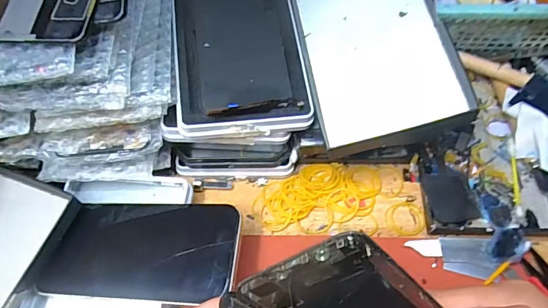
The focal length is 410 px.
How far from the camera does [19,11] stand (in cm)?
26.1

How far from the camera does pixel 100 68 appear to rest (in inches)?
10.18

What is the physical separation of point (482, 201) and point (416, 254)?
0.237ft

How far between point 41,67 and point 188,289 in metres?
0.165

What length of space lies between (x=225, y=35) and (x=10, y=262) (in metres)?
0.241

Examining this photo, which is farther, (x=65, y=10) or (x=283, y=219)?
(x=283, y=219)

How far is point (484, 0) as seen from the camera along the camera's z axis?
353 millimetres

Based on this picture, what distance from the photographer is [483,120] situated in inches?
14.27

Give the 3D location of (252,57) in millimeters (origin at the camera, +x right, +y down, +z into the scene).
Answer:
(-17, -77, 333)

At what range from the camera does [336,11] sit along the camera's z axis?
355 mm

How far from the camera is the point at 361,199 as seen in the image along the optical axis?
0.334 m

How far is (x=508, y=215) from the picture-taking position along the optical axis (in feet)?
1.040

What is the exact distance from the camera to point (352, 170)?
0.350m

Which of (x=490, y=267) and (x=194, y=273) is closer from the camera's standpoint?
(x=194, y=273)

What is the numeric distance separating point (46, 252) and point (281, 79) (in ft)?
0.702

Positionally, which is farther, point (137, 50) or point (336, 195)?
point (336, 195)

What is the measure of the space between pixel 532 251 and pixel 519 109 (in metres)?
0.112

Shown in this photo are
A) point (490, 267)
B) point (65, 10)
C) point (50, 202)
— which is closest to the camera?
point (65, 10)

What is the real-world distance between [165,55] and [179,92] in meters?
0.028

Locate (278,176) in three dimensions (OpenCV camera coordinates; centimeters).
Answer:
(0.3, 1.9, 34.6)

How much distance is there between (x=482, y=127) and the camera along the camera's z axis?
35.6 centimetres

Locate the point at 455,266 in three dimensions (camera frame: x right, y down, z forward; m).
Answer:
(0.132, 0.083, 0.299)

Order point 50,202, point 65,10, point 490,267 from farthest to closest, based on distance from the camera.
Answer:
1. point 50,202
2. point 490,267
3. point 65,10
